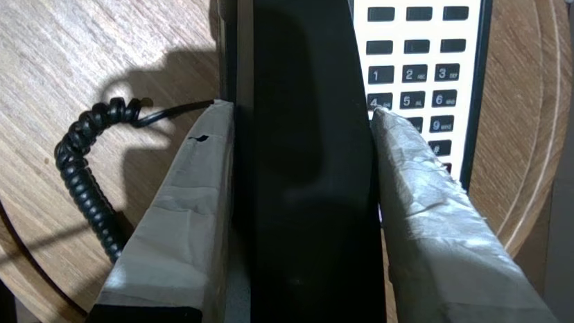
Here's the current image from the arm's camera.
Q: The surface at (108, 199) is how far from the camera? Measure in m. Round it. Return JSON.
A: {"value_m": 0.28}
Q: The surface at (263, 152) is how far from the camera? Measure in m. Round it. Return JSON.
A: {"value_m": 0.10}
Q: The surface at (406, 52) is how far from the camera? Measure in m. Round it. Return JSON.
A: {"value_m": 0.23}
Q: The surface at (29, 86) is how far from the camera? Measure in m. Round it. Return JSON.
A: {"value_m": 0.25}
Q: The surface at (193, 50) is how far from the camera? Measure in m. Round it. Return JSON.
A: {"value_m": 0.27}
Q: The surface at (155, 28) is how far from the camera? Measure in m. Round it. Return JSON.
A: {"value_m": 0.26}
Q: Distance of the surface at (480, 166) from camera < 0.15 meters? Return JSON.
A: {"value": false}
